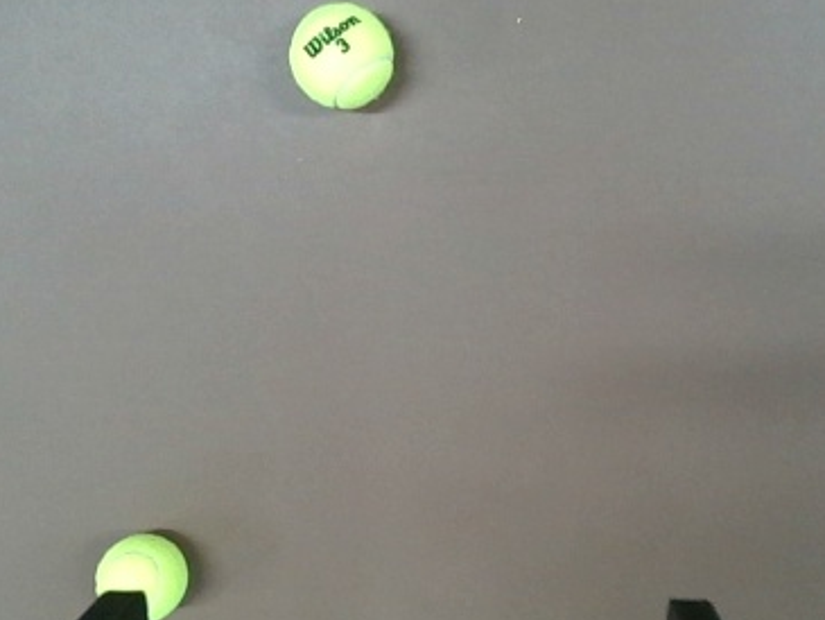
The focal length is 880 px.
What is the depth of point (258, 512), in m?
0.69
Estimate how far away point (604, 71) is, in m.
0.61
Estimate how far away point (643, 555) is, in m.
0.69
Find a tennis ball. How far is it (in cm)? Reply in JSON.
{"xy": [344, 57], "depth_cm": 56.4}
